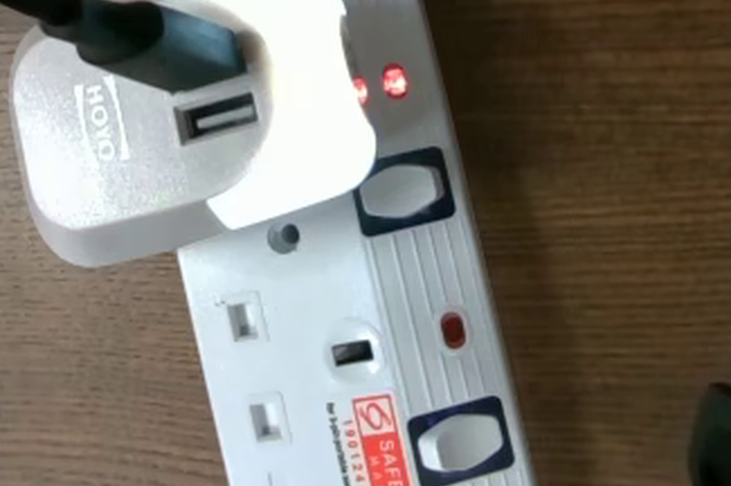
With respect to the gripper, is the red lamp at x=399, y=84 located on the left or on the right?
right

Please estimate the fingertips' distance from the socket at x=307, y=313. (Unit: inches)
about 2.4 inches

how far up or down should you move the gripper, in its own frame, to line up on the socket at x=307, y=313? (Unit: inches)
down 1.0 inches

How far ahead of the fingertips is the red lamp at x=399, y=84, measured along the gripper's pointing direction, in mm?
about 77 millimetres

